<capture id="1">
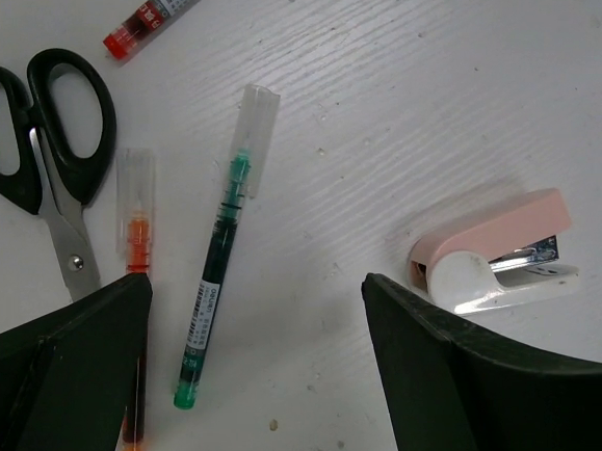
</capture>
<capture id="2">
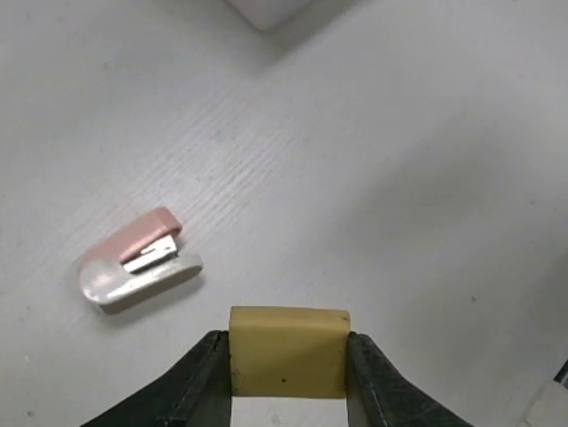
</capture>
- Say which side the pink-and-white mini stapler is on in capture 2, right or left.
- left
